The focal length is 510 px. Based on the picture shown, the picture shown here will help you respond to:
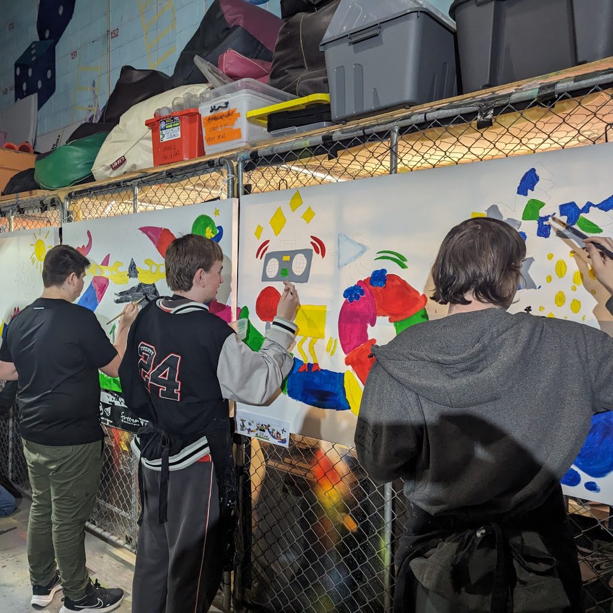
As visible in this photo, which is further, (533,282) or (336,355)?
(336,355)

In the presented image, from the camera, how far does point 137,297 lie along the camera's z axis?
2.77 metres

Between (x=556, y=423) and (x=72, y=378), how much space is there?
2.11 metres

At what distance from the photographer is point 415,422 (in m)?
1.24

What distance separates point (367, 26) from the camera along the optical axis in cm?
182

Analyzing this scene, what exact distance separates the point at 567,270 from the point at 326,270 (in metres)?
0.86

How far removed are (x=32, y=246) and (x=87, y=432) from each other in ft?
5.66

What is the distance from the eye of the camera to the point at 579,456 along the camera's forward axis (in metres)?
1.50

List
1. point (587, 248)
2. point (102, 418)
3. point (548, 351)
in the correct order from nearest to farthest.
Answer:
point (548, 351) < point (587, 248) < point (102, 418)

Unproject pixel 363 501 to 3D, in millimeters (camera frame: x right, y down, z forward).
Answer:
(303, 1046, 2748)

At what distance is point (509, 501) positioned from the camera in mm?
1170

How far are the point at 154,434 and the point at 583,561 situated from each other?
1.79m

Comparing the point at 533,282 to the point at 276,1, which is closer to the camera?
the point at 533,282

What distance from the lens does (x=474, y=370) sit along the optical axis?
115 centimetres

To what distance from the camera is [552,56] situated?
1.54 m

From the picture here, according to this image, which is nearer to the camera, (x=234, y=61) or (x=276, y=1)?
(x=234, y=61)

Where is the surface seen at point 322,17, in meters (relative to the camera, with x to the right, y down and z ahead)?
(0.07, -1.27, 2.26)

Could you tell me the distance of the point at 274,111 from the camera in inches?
86.5

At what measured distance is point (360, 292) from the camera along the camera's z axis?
1921 millimetres

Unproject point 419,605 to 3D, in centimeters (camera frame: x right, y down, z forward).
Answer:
(28, 75, 129)

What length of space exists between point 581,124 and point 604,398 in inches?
43.6

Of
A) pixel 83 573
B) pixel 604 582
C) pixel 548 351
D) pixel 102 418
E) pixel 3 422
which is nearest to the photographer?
pixel 548 351

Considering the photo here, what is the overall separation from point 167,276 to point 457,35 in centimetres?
137
